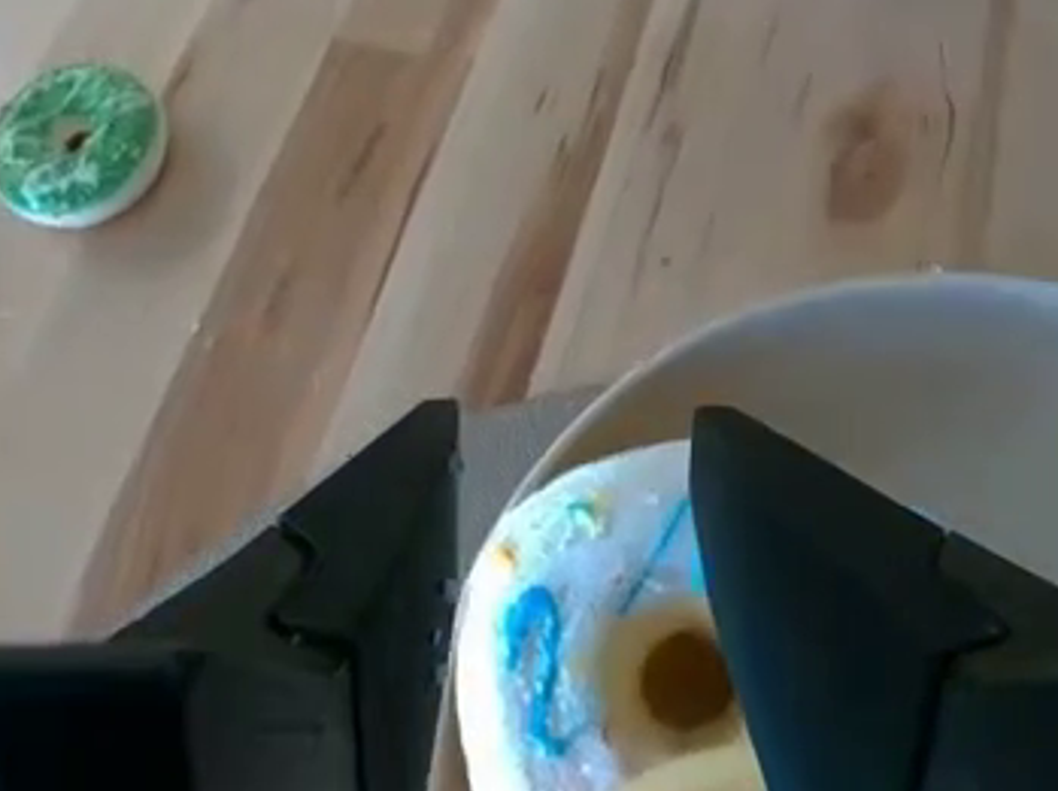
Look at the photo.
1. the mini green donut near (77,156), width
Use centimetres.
Something like 4.9 centimetres.
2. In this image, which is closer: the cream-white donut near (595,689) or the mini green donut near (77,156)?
The cream-white donut is nearer the lens.
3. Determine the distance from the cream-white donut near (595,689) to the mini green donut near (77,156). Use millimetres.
It comes to 192 millimetres.
